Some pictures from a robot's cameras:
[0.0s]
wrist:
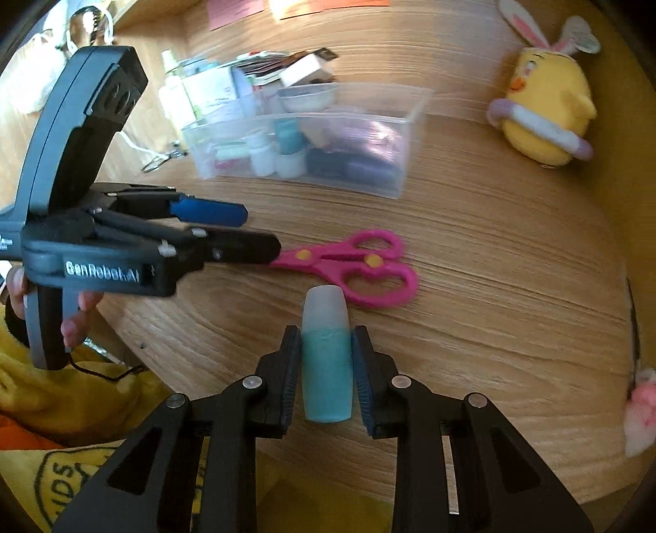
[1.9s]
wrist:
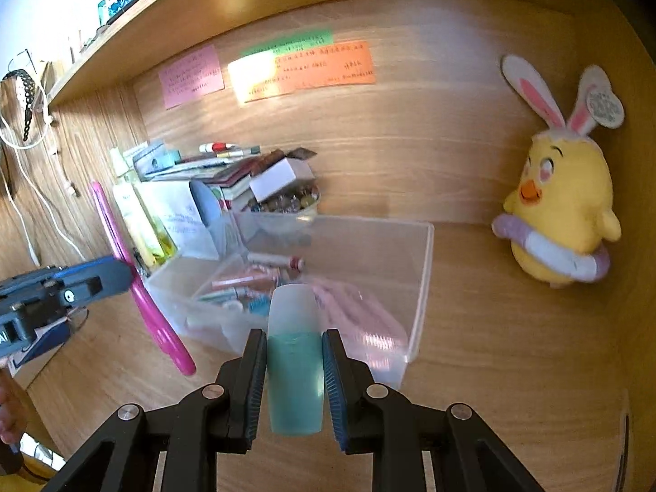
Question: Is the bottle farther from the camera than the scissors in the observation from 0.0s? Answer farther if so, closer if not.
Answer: closer

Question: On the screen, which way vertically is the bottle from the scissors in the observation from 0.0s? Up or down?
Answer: down

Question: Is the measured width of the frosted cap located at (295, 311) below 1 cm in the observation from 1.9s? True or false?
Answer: false

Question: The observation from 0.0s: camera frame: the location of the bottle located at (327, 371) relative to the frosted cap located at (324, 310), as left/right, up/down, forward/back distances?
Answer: right 0.1 cm / down 2.5 cm / back 1.8 cm

